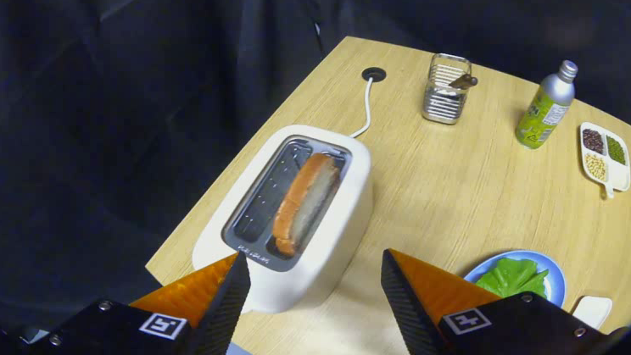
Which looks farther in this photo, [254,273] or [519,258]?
[519,258]

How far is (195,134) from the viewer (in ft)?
2.52

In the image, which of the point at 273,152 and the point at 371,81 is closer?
the point at 273,152

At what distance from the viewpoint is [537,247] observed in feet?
1.05

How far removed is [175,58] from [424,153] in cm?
67.5

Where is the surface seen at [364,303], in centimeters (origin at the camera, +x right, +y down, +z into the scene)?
(6.6, 20.4, 34.7)

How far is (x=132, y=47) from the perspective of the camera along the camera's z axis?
50.7 centimetres

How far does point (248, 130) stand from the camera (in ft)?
3.27

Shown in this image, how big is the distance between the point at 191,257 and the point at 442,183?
1.455 ft

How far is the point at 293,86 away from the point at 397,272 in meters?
1.02

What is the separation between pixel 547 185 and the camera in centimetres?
36.4

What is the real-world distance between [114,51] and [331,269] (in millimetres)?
696

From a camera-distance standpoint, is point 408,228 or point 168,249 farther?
point 168,249

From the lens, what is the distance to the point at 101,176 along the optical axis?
55.9 centimetres

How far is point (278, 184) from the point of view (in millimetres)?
278

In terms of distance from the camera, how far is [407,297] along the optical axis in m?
0.10

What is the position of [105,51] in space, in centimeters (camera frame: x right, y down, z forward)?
(-50.3, -32.0, 45.2)

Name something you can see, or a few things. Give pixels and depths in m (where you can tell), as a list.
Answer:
- bottle (545,108): 0.318 m
- blue plate (555,275)
- white toaster (315,225): 0.238 m
- metal mesh holder (448,91)
- wooden table (443,201): 0.406 m
